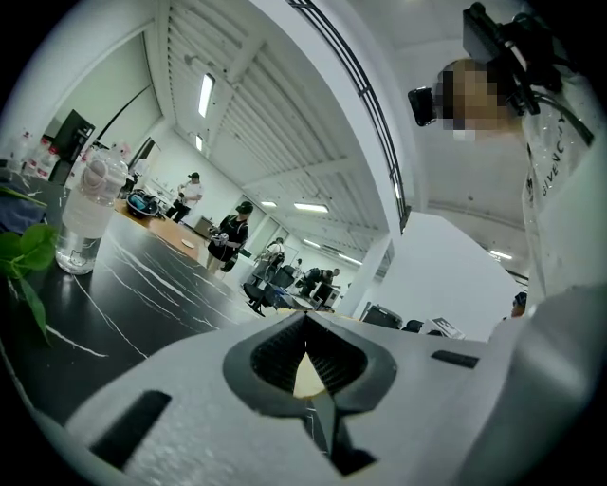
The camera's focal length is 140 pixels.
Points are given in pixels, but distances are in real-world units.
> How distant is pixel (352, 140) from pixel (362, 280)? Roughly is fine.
I'd say 2.2 m.
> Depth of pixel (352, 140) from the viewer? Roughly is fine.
I'd say 1.4 m.
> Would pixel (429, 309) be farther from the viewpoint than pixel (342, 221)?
No
